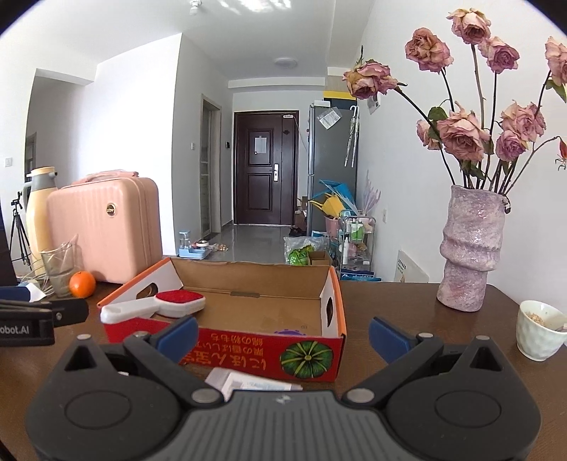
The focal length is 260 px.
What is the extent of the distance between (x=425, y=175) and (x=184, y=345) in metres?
1.260

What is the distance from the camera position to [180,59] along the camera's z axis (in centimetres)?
215.3

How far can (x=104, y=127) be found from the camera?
92.92 inches

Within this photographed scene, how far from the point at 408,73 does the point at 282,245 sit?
2.779 metres

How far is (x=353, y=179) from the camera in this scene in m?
2.830

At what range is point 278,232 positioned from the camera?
4353 mm

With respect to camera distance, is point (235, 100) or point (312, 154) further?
point (235, 100)

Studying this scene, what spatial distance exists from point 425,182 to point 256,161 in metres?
3.839

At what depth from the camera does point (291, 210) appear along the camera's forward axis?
469.7cm

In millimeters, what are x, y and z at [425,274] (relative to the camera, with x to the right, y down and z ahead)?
(624, 81, 1051)

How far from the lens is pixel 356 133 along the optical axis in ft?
8.679

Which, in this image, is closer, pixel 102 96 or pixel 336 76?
pixel 102 96

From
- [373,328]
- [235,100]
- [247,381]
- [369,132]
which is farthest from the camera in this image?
[235,100]

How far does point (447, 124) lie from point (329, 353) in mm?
318

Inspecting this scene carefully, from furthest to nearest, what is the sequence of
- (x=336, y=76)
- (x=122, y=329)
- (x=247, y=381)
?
(x=336, y=76)
(x=122, y=329)
(x=247, y=381)

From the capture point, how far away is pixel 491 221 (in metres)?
0.361

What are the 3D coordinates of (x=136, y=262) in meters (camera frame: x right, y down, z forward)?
(-0.311, 0.014, 0.497)

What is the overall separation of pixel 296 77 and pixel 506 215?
431.3 centimetres

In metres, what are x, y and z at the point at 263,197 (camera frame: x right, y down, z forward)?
(-0.372, -1.060, 4.672)

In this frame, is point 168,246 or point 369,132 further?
point 168,246

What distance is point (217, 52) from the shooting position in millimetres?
2653

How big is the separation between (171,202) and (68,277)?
7.823ft

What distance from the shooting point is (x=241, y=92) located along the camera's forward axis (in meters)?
4.042
